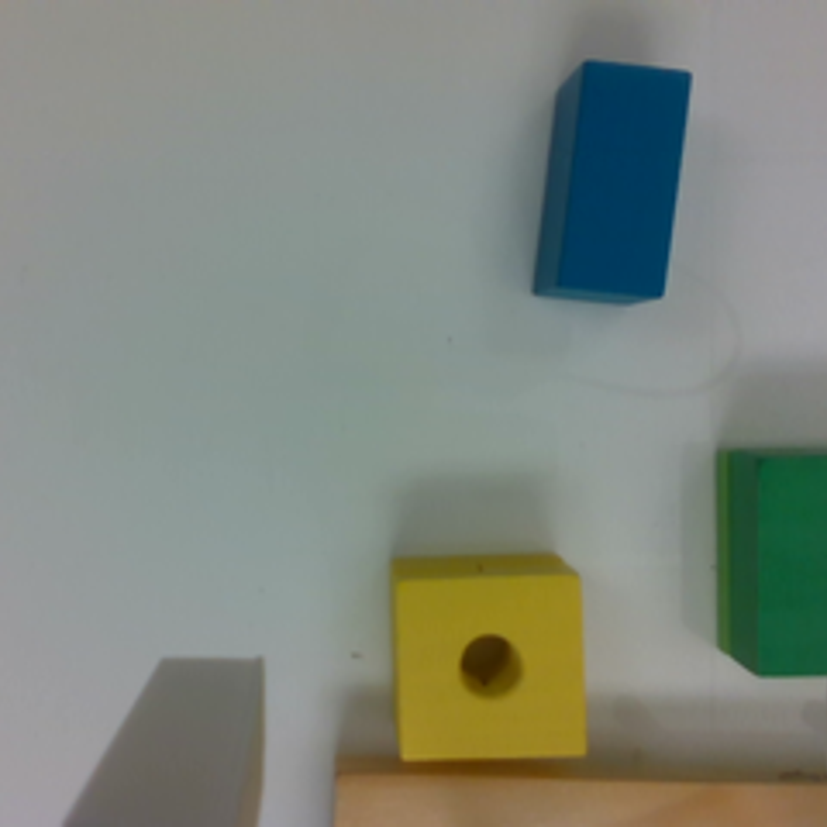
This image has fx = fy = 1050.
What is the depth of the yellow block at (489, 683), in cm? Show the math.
Actual size ≈ 5.3 cm
Edge pixels: (486, 560), (492, 756)
Size in the image = √((492 - 486)² + (756 - 560)²) = 196 px
Depth = focal length · actual size / size in the image = 1050 · 5.3 / 196 = 28.4 cm
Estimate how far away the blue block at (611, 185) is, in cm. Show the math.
Actual size ≈ 6.2 cm
Edge pixels: (598, 301), (626, 65)
Size in the image = √((626 - 598)² + (301 - 65)²) = 238 px
Depth = focal length · actual size / size in the image = 1050 · 6.2 / 238 = 27.4 cm
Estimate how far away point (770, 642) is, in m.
0.287
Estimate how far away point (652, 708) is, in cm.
31.6
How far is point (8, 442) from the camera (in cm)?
31.4
